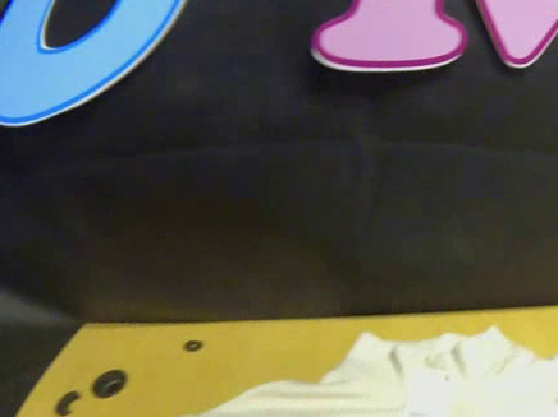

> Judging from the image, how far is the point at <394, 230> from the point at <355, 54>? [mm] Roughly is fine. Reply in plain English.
I'd say 196 mm.
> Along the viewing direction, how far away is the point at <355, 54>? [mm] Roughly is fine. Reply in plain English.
That's 310 mm.
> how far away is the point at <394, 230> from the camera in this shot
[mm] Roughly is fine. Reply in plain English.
About 391 mm.
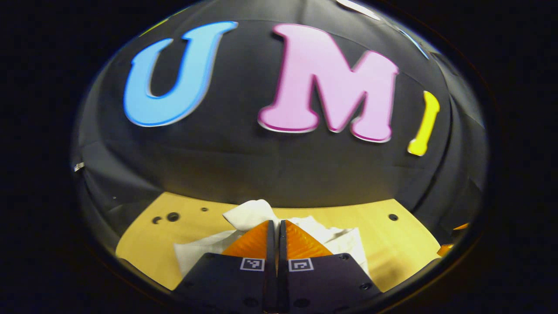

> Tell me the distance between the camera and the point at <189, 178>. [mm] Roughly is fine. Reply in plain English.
I'd say 363 mm.
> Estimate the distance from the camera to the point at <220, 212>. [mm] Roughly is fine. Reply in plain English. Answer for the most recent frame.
The camera is 393 mm from the point at <220, 212>.
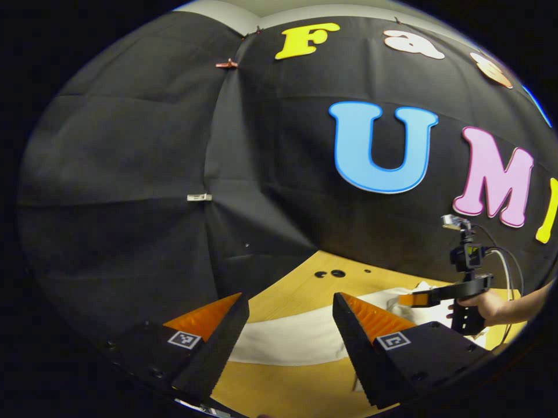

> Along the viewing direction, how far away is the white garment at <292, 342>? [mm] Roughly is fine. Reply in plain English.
287 mm from the camera.
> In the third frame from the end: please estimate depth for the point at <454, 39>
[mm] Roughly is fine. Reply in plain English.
Estimated at 287 mm.
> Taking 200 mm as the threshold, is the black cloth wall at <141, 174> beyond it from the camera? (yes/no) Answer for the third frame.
Yes.
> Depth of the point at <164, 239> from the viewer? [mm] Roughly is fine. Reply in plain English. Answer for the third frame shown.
Roughly 560 mm from the viewpoint.
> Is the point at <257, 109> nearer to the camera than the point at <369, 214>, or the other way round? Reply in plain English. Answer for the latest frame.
The point at <369, 214> is nearer.
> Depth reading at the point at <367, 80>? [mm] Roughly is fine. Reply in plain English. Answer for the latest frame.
The point at <367, 80> sits about 417 mm away.
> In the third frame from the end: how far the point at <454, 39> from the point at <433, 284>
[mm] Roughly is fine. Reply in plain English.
I'd say 289 mm.
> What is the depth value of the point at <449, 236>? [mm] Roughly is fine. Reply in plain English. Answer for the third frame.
404 mm from the camera.
